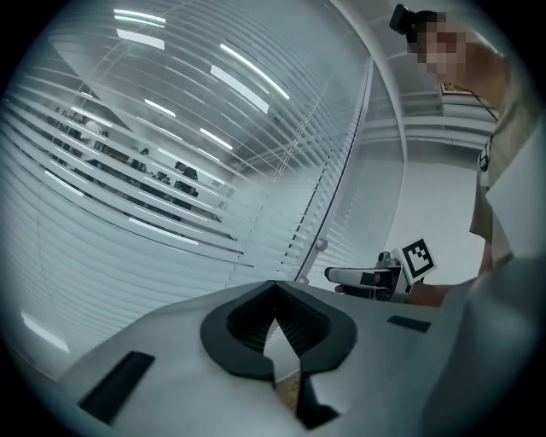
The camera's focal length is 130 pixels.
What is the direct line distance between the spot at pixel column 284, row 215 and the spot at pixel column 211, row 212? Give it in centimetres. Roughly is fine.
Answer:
Somewhere around 15 centimetres.
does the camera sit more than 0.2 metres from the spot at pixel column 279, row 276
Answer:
yes
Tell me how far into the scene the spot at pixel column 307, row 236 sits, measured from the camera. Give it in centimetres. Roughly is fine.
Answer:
Roughly 33 centimetres from the viewpoint.
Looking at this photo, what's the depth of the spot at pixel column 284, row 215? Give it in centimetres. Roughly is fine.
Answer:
28 centimetres.
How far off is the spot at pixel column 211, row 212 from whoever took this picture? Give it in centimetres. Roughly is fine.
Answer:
I'd estimate 19 centimetres.
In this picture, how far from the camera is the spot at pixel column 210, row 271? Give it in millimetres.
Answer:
That's 207 millimetres.
